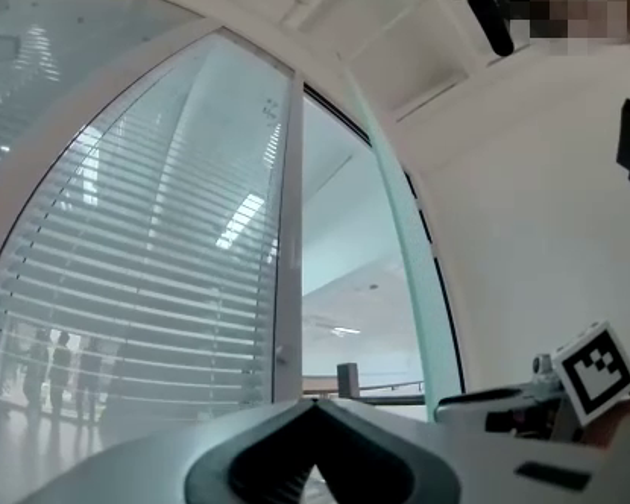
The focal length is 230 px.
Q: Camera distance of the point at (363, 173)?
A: Approx. 259.8 cm
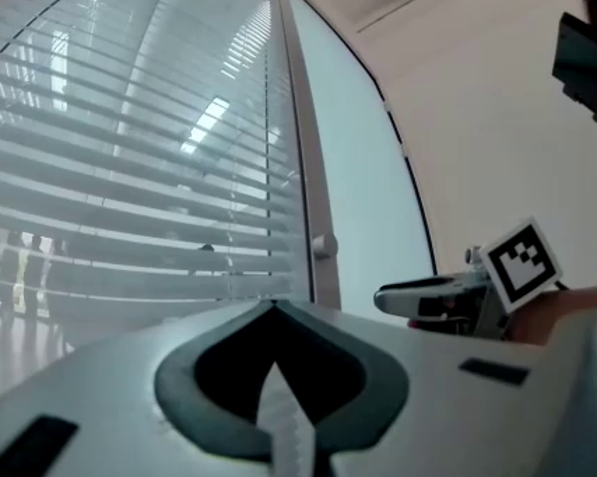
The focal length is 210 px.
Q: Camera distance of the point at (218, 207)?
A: Approx. 17.7 cm
